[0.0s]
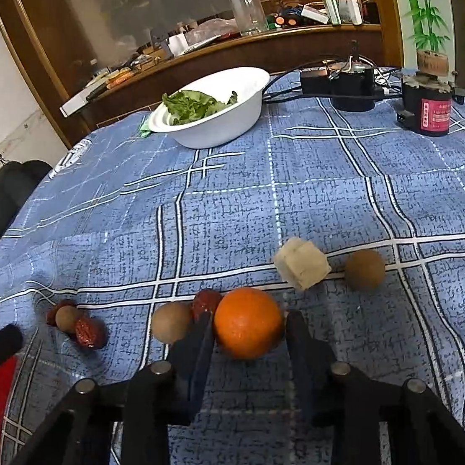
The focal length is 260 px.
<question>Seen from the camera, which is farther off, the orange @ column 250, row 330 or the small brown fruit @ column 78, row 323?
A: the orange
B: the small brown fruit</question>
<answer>B: the small brown fruit</answer>
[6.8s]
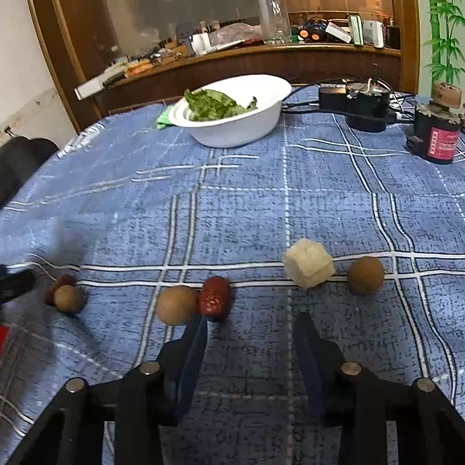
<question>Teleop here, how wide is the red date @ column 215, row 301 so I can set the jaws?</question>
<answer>0.7 in</answer>
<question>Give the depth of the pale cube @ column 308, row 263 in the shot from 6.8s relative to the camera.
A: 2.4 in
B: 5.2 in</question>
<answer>B: 5.2 in</answer>
